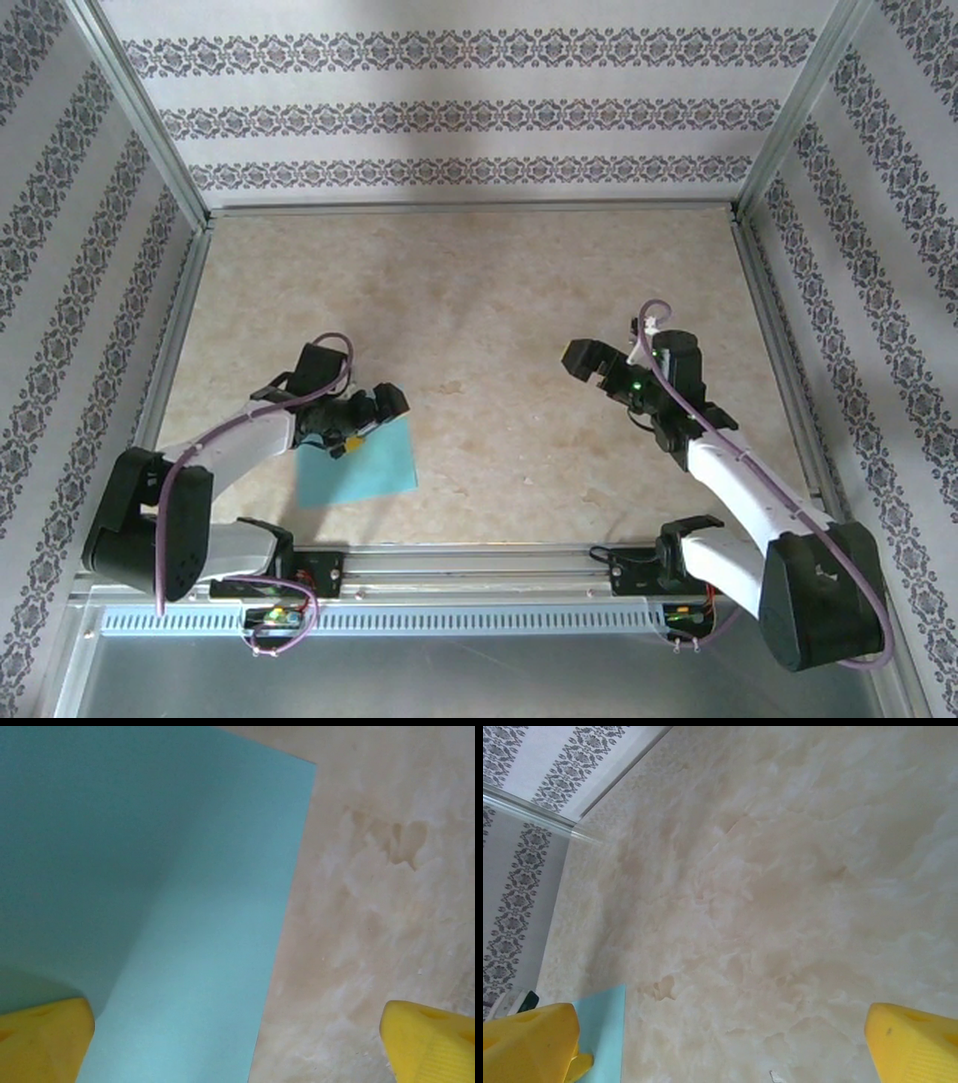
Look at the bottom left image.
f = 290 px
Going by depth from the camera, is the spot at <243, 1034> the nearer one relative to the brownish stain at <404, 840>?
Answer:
yes
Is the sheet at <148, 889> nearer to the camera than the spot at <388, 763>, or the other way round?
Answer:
the sheet at <148, 889>
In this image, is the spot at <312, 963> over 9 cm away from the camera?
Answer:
yes
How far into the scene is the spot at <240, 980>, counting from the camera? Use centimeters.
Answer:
12.8 cm
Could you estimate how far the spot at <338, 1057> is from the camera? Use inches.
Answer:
8.2 in
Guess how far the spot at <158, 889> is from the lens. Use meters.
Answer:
0.094 m
